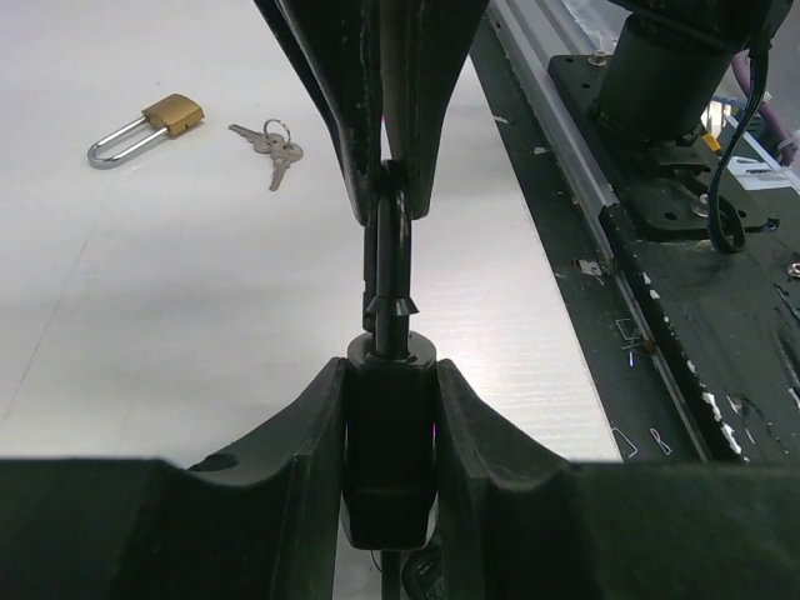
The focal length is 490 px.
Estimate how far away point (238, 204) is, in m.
0.272
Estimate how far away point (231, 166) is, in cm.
29.3
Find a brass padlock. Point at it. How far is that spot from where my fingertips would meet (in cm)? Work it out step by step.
Where the fingertips would meet: pixel (390, 367), depth ≈ 14.9 cm
Brass padlock: pixel (176, 113), depth ≈ 30.9 cm
Ahead = object depth - fingertip depth = 30.9 - 14.9 = 16.0 cm
Right of the fingertips ≈ -14.1 cm
Down from the fingertips ≈ -14.3 cm
Distance = sqrt(ahead^2 + right^2 + down^2) = sqrt(16.0^2 + (-14.1)^2 + (-14.3)^2) = 25.7 cm
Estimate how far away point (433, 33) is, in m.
0.091
